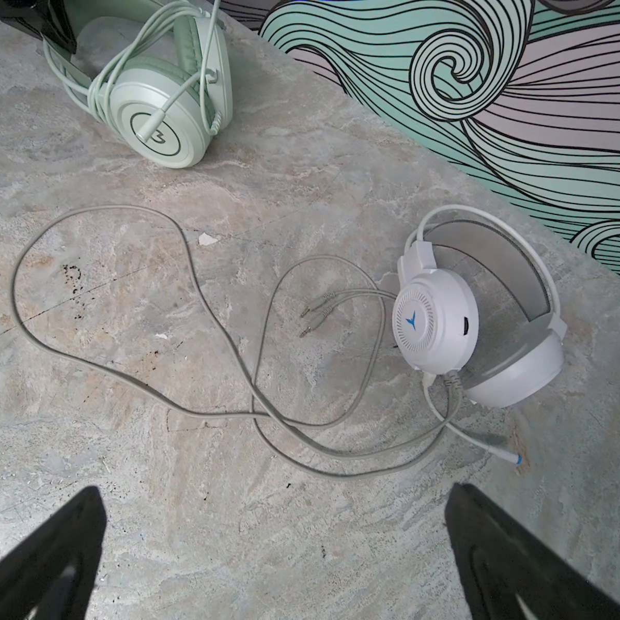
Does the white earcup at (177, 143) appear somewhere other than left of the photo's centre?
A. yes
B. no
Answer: B
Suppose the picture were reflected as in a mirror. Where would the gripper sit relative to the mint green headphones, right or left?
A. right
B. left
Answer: B
